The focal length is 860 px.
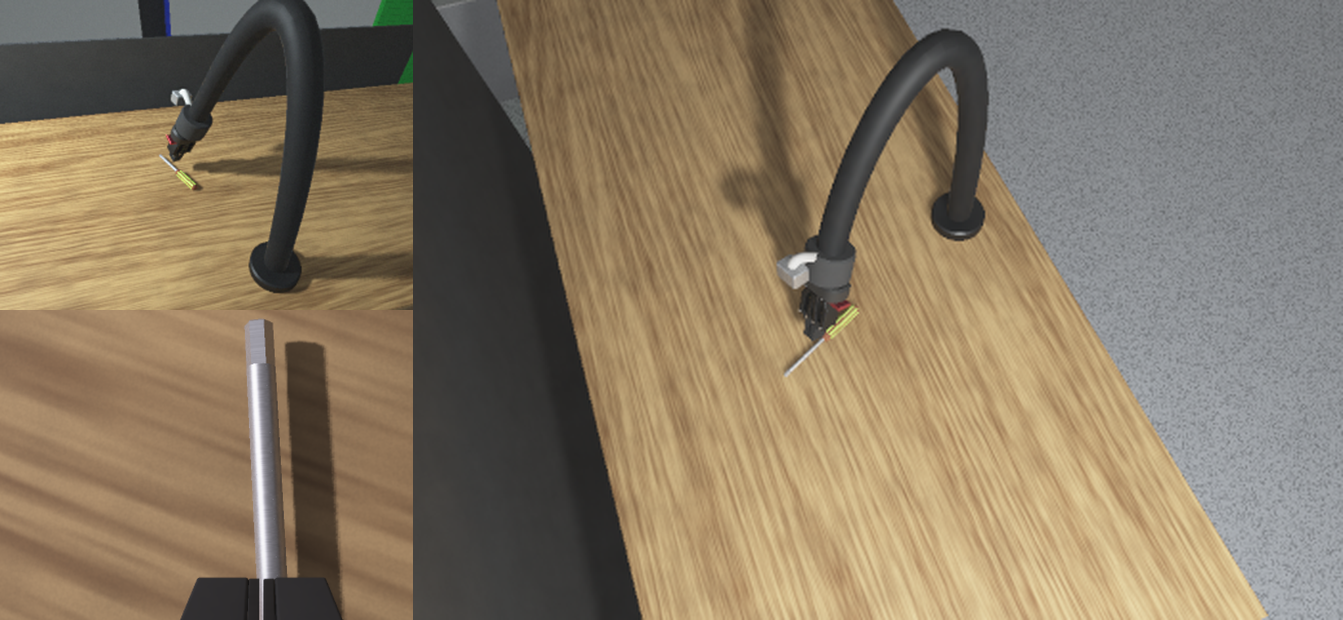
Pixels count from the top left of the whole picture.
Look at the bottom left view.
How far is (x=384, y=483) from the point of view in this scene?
179 millimetres

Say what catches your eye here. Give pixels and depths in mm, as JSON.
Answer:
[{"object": "screwdriver", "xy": [265, 459], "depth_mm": 175}]

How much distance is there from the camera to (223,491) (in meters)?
0.187

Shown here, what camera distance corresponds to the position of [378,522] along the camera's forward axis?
0.584 feet

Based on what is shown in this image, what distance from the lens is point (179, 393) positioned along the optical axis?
0.194 metres

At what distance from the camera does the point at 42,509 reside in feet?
0.644
